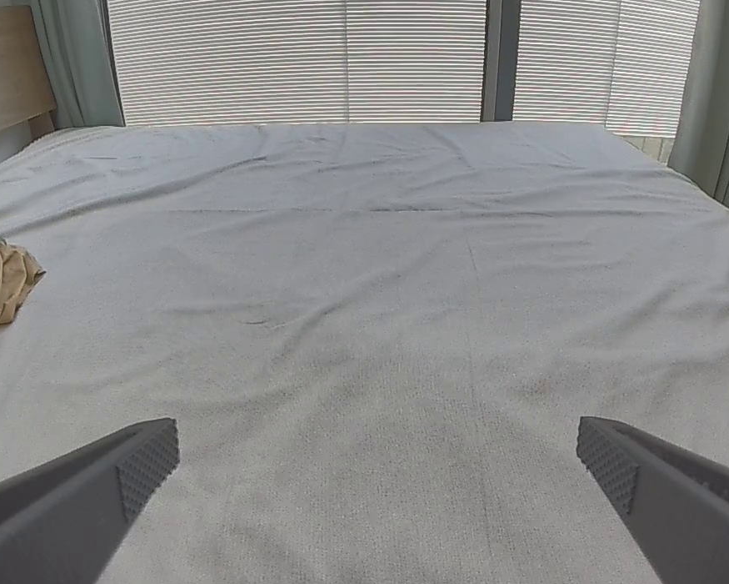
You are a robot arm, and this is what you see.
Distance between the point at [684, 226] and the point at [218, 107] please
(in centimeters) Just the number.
145.3
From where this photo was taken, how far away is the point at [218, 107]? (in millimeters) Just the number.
1414
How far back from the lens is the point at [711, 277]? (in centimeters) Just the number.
54.3
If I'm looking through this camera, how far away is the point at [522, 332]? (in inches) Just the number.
19.1
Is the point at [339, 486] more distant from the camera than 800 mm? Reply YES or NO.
NO.
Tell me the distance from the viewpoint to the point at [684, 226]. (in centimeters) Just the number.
68.4
